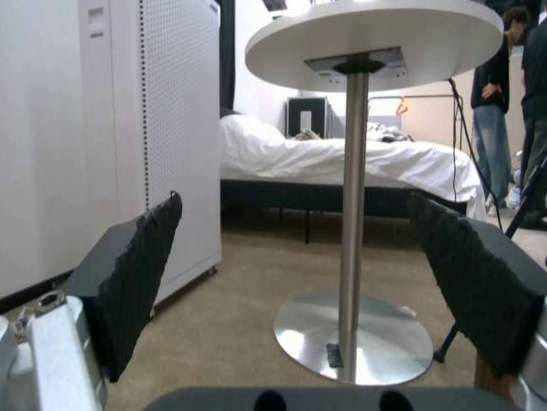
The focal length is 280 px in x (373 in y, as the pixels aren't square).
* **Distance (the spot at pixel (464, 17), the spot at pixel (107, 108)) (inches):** 42.0
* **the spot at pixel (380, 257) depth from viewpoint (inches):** 67.5
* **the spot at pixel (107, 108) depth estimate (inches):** 38.0
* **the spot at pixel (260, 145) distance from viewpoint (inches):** 80.6
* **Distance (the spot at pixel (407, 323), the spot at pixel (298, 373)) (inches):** 18.4
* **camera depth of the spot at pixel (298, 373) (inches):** 31.3
